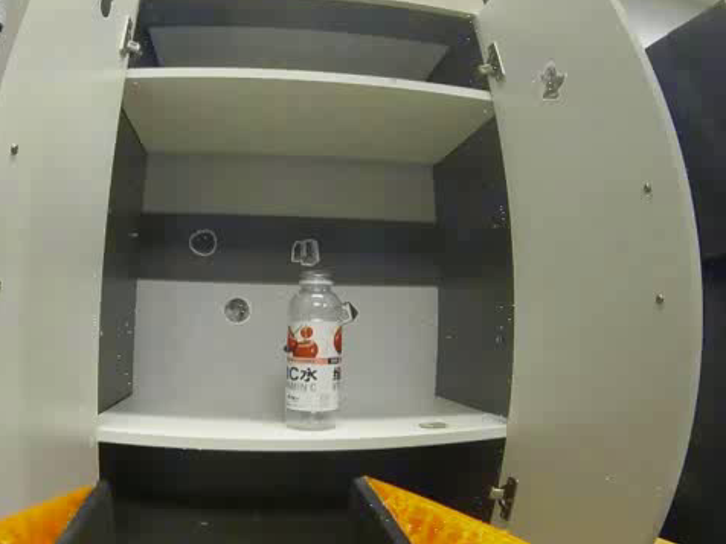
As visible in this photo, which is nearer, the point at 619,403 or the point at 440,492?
the point at 619,403

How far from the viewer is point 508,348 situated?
0.544m

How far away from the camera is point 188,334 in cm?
67.0

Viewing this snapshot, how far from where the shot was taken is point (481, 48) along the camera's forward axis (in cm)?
57.2

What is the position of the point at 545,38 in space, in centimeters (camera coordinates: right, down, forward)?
(21.0, -27.0, 43.8)

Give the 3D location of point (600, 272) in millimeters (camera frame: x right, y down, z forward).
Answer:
(212, 0, 395)

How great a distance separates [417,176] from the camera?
0.774 metres

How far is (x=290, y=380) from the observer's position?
0.503 meters

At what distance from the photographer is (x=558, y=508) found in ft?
1.283

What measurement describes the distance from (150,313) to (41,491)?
17.05 inches

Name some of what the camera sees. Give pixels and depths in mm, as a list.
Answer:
- red-and-white label [311,349]: 494 mm
- tall white cabinet [314,113]: 591 mm

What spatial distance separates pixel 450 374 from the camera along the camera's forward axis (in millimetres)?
702

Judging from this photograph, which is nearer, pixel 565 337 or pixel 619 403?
pixel 619 403

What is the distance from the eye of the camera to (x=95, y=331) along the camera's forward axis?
1.294ft

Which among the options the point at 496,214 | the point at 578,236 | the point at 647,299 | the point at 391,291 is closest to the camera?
the point at 647,299

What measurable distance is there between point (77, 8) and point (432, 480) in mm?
787

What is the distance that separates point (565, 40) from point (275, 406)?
654 millimetres

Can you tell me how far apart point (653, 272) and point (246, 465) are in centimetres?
59.9
